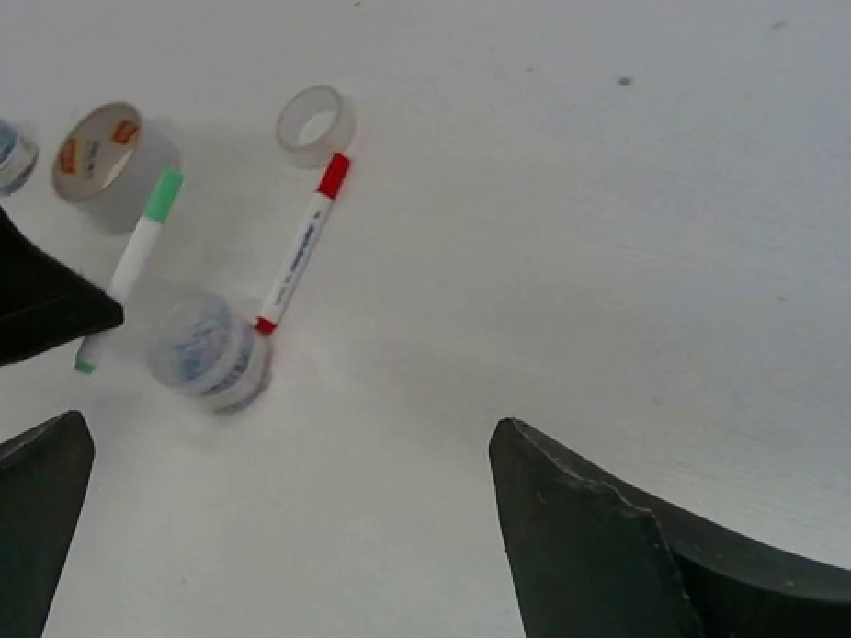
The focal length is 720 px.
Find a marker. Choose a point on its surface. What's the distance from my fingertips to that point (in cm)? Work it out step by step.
Where the fingertips would meet: pixel (289, 431), depth ≈ 14.9 cm
Marker: pixel (326, 193), depth ≈ 45.3 cm
Ahead = object depth - fingertip depth = 45.3 - 14.9 = 30.4 cm
Right of the fingertips ≈ 1.0 cm
Down from the fingertips ≈ -11.5 cm
Distance = √(ahead² + right² + down²) = √(30.4² + 1.0² + (-11.5)²) = 32.5 cm
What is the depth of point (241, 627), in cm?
38.0
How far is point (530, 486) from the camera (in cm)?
12.5
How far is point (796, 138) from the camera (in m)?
0.336
